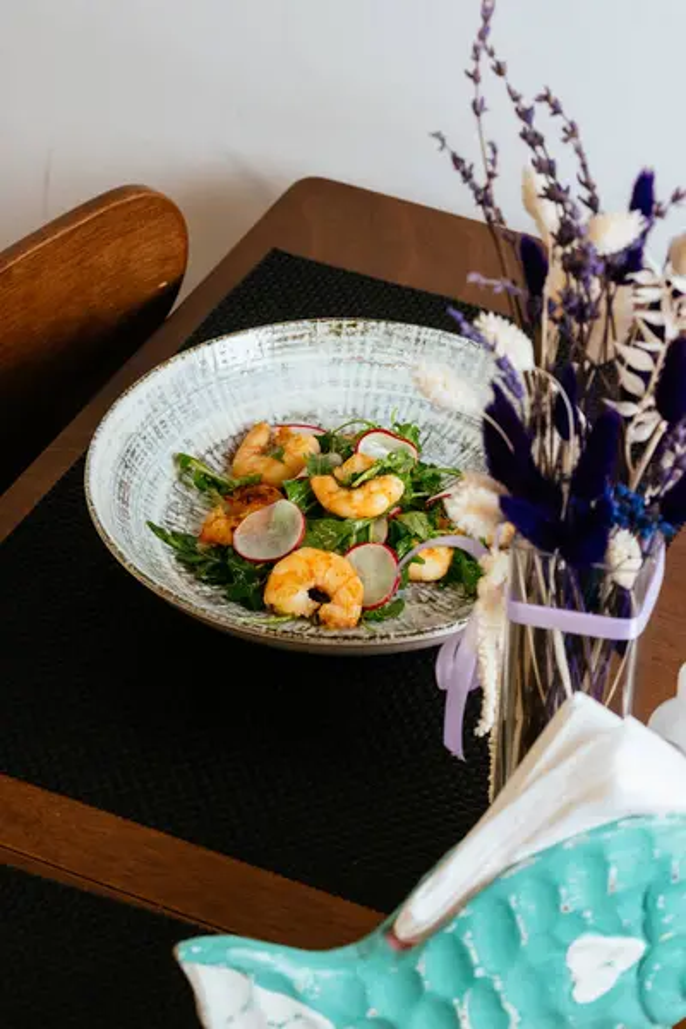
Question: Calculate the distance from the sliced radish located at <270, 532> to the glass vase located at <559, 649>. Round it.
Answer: Roughly 0.3 m

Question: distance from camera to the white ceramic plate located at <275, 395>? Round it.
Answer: Roughly 1.5 m

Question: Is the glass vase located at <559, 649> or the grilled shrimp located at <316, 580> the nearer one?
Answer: The glass vase

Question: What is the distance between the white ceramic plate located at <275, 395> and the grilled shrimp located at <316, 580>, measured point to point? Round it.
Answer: Roughly 0.2 m

